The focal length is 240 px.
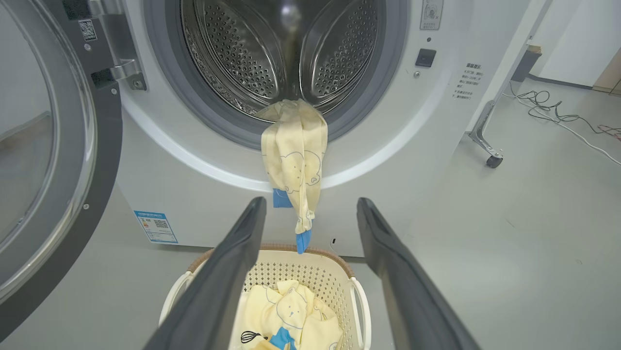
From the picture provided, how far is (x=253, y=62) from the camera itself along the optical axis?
0.42m

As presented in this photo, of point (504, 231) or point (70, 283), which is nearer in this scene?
point (70, 283)

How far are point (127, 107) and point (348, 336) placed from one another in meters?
0.49

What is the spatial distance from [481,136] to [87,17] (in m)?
1.32

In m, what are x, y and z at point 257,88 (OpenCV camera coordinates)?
(-0.095, -0.145, 0.429)

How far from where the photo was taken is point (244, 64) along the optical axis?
0.42 m

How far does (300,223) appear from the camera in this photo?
405mm

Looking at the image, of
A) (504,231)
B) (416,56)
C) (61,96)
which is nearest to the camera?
(61,96)

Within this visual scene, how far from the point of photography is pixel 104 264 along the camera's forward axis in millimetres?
533

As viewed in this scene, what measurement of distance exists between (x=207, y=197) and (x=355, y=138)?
0.980 feet

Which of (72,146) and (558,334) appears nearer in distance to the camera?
(72,146)

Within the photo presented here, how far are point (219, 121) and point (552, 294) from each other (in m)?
0.88

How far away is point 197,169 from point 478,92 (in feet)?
1.48

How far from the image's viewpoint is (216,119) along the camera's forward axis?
37.1 centimetres

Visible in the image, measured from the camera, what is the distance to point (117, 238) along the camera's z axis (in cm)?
57.9

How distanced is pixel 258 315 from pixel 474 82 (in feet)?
1.74

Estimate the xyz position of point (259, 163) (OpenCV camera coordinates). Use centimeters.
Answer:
(-9.2, -0.9, 42.9)

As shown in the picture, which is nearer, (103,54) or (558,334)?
(103,54)

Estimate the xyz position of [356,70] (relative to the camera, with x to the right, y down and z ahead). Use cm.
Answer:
(6.9, -14.7, 35.3)

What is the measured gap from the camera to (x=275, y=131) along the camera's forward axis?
15.66 inches

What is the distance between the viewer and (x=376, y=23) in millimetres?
306

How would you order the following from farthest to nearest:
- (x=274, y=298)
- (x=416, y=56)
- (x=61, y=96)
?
(x=274, y=298)
(x=416, y=56)
(x=61, y=96)

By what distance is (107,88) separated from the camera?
28.1cm
